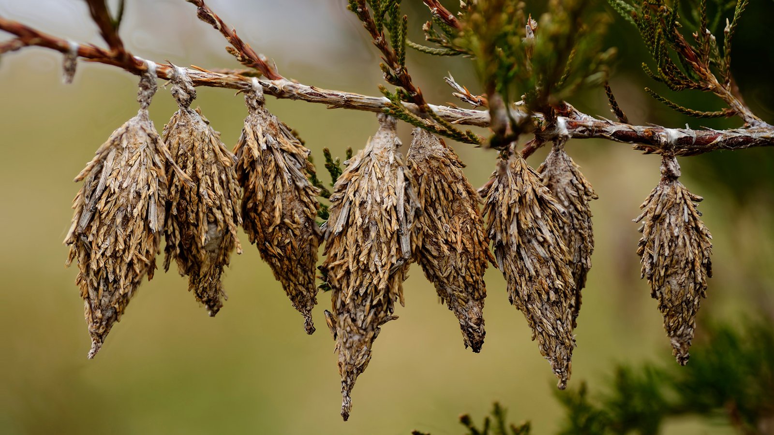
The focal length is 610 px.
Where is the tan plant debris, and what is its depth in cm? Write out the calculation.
Location: (367, 248)
Edge pixels: (344, 418), (386, 116)
Size in the image = √((386 - 344)² + (418 - 116)²) = 305 px
True size ≈ 5.0 cm
Depth = focal length × true size / size in the image = 610 × 5.0 / 305 = 10.0 cm
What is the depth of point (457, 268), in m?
0.102
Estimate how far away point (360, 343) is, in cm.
9.9
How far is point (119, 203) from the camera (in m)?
0.090
